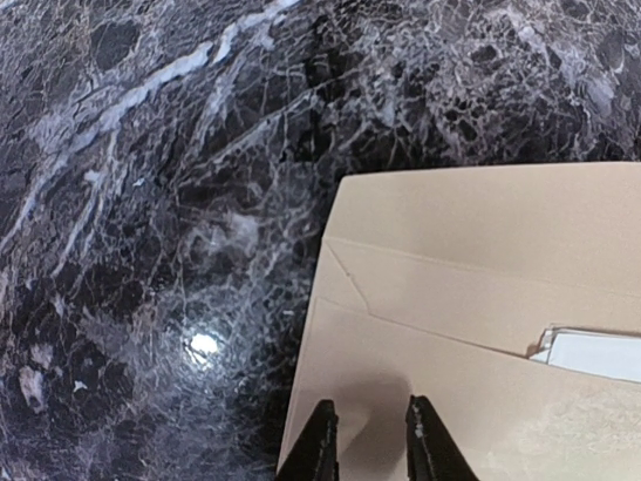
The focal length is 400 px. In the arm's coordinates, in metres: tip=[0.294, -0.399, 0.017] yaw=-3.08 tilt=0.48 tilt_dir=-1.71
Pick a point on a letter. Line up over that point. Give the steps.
Letter: pixel (639, 354)
Spot straight below the gripper: (373, 407)
Error right in the picture ≈ 0.083 m
Error up in the picture ≈ 0.005 m
Picture right, in the arm's axes = (cos(yaw), sin(yaw)) = (cos(-3.08), sin(-3.08)) = (-0.998, -0.062)
Picture up, in the arm's axes = (-sin(yaw), cos(yaw)) = (0.062, -0.998)
Move = error right × picture right + error up × picture up = 0.083 × (-0.998, -0.062) + 0.005 × (0.062, -0.998) = (-0.083, -0.010) m
Target = tip + move = (0.294, -0.399) + (-0.083, -0.010) = (0.211, -0.409) m
Length of the move = √((-0.083)² + (-0.010)²) = 0.084 m
Lined up before the move (within 0.02 m)? 0.084 ≥ 0.02, so no
